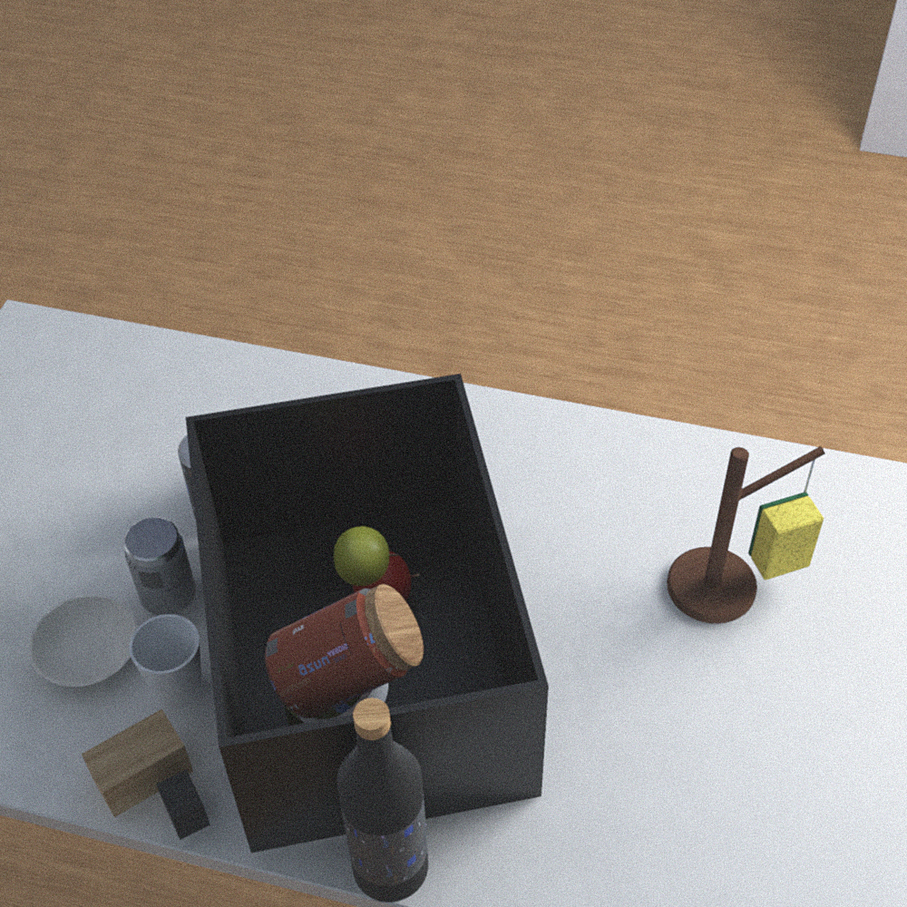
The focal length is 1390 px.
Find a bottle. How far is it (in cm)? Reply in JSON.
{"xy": [383, 809], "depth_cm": 121.9}
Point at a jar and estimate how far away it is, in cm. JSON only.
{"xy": [343, 651], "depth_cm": 127.4}
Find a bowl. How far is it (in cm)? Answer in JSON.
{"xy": [82, 640], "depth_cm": 156.2}
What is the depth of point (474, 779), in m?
1.38
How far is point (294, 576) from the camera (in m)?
1.61
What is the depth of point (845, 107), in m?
3.48
